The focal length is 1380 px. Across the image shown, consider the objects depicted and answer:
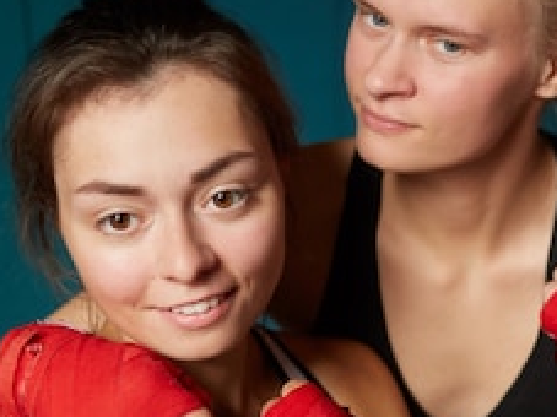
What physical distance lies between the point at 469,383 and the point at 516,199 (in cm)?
24

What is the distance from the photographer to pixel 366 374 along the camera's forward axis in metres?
1.48

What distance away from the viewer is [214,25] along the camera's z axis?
1.32 metres

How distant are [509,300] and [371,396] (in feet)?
0.99

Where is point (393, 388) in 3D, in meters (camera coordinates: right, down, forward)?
(0.12, 0.20, 1.48)

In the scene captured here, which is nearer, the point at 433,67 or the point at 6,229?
the point at 433,67

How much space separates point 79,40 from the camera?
4.19 feet

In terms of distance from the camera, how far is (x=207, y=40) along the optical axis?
4.22ft

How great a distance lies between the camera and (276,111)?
137 centimetres

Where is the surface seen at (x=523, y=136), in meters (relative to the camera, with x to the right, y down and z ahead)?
(0.30, -0.09, 1.65)

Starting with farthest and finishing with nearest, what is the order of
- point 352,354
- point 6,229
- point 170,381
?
point 6,229, point 352,354, point 170,381

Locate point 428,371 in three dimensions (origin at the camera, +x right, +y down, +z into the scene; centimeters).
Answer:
(18, 20, 166)

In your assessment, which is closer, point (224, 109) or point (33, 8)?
point (224, 109)

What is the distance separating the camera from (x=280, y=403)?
1089mm

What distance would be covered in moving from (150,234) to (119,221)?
40 millimetres

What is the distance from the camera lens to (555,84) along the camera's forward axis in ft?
5.38

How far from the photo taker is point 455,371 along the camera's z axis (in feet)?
5.43

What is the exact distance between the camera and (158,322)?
123 cm

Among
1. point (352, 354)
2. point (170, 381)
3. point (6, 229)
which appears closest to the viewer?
point (170, 381)

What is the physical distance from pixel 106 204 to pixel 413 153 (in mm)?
452

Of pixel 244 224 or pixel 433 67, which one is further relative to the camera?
pixel 433 67

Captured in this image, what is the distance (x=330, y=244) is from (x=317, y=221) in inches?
1.3

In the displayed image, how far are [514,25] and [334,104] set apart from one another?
1.69 metres
